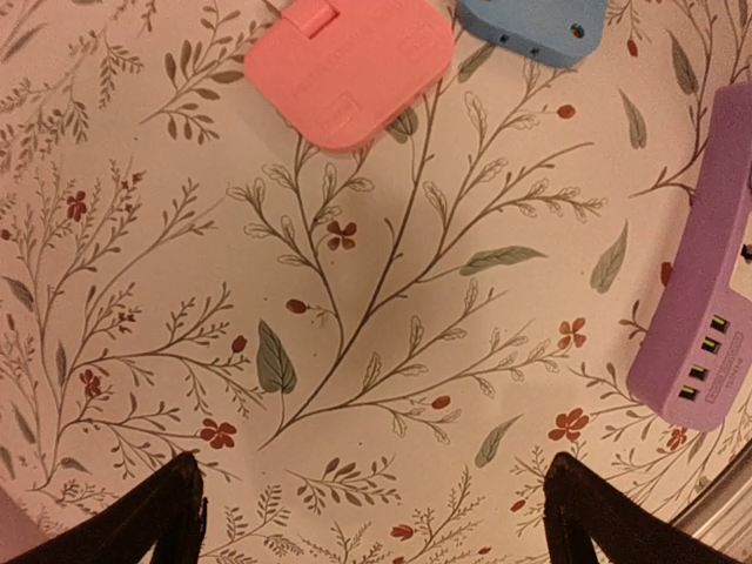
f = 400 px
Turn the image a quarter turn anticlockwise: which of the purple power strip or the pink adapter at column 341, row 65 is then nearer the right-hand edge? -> the purple power strip
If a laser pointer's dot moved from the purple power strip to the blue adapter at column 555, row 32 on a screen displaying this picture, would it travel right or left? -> left
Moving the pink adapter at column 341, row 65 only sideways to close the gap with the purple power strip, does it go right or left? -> right
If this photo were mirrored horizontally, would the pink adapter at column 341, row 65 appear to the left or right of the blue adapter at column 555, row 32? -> right
